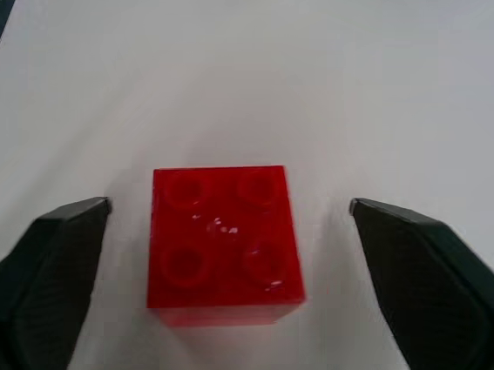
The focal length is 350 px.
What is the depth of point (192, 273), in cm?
7.4
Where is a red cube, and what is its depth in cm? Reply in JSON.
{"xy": [224, 245], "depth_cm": 7.7}
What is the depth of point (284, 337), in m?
0.10
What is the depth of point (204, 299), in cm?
7.1
